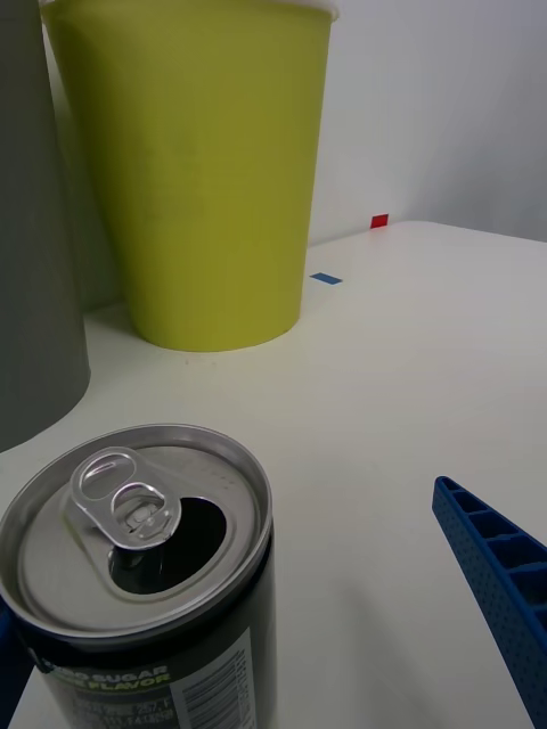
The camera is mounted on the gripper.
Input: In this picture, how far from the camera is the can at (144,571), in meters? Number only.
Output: 0.082
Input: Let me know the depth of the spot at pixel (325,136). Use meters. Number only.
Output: 0.579
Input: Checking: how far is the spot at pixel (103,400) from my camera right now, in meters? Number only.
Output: 0.311
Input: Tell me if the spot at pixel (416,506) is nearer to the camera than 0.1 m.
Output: Nope
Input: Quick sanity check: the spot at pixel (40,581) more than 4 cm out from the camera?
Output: Yep
